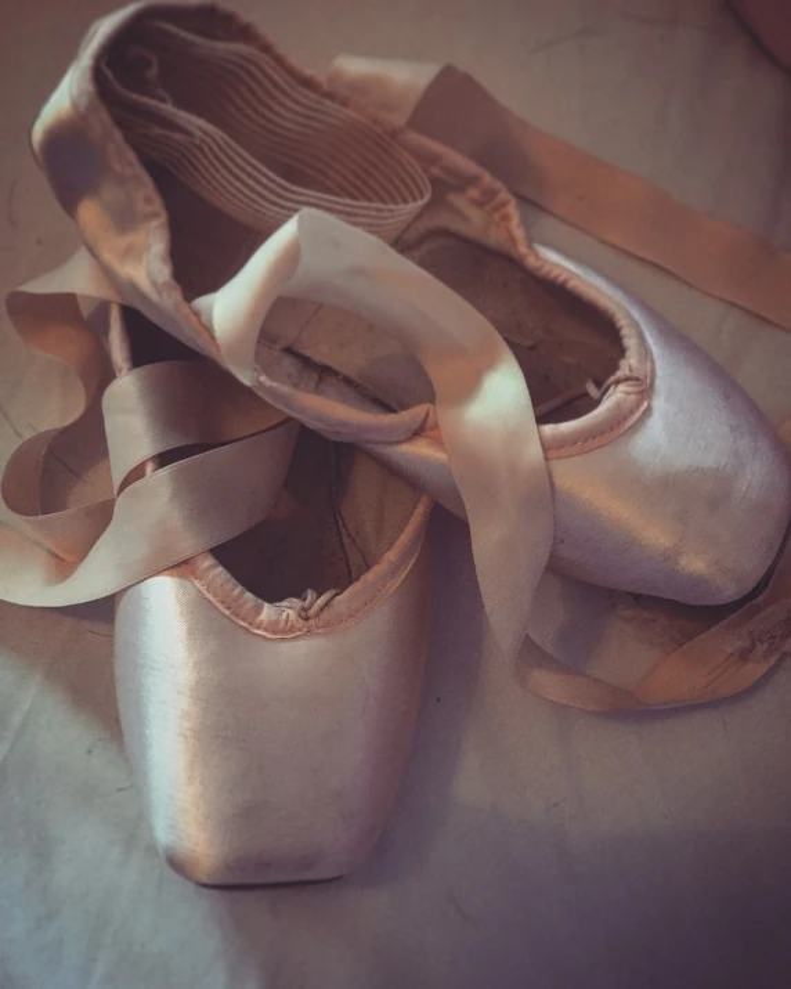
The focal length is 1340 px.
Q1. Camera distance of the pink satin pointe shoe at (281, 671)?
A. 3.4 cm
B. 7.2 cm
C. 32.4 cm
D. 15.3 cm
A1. C

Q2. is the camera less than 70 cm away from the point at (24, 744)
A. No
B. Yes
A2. B

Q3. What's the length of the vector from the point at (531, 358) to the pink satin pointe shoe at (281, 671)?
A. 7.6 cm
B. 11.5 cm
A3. B

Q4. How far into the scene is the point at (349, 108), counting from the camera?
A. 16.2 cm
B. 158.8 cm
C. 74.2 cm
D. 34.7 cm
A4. D

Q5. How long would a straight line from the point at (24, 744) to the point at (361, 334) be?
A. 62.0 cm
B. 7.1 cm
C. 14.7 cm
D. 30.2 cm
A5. C

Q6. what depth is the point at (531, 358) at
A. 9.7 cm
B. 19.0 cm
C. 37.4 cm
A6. C

